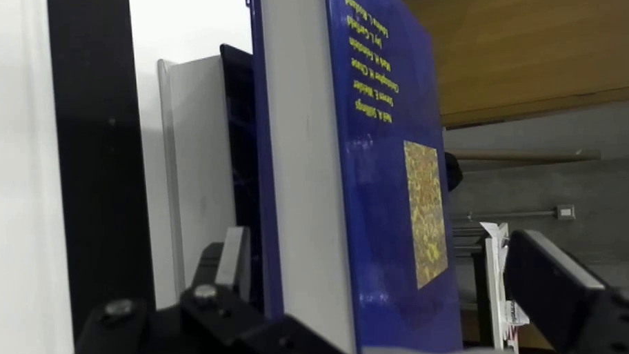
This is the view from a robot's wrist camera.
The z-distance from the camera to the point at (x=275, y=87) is nineteen centimetres.
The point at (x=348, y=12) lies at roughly nineteen centimetres from the camera.
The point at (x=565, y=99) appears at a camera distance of three hundred twenty-four centimetres.
